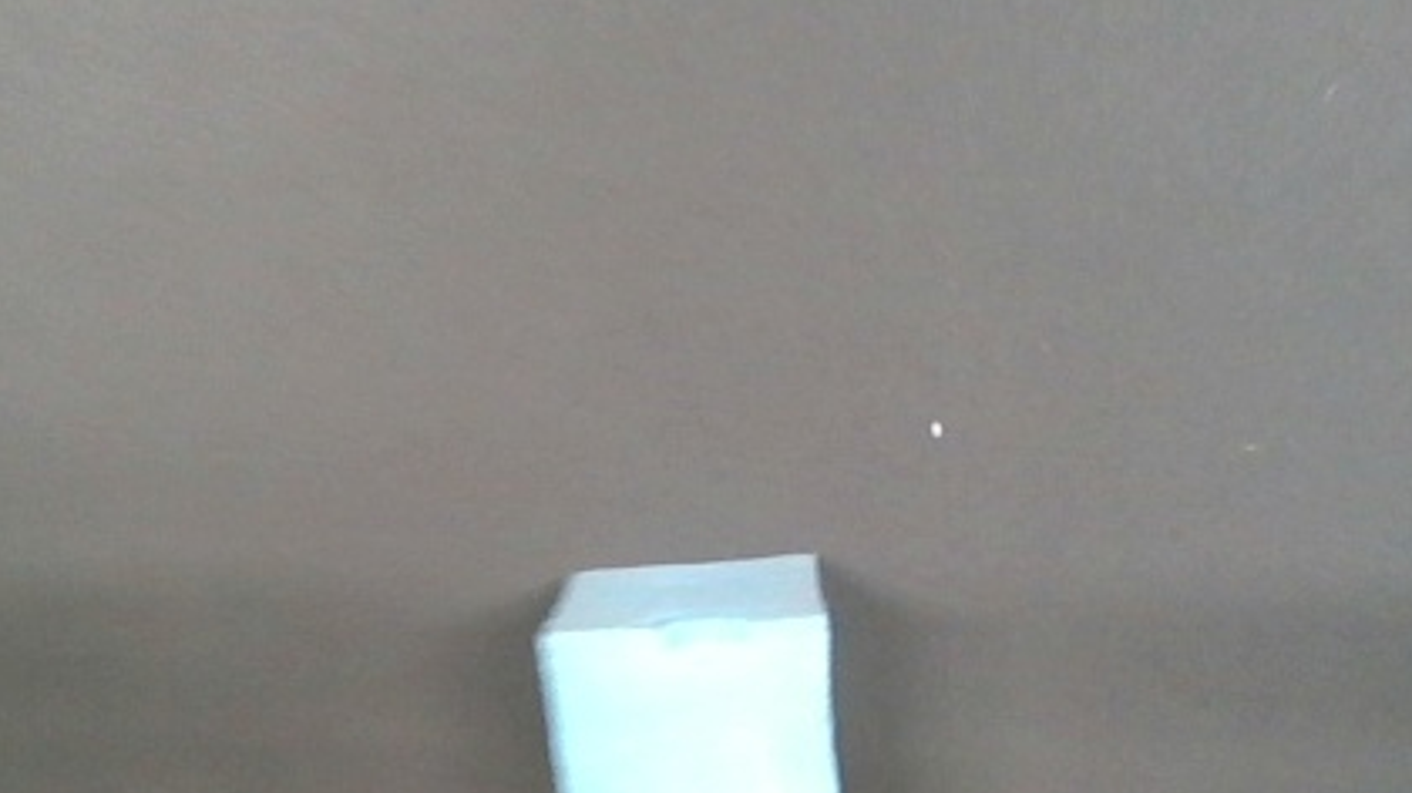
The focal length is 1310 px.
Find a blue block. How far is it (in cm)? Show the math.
Location: (687, 724)
Edges: (548, 735), (836, 713)
Size in pixels = √((836 − 548)² + (735 − 713)²) = 289 px
True size ≈ 6.4 cm
Depth = focal length × true size / size in pixels = 1310 × 6.4 / 289 = 29.0 cm
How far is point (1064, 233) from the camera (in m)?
0.306
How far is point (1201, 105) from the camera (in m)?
0.296
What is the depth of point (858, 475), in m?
0.326
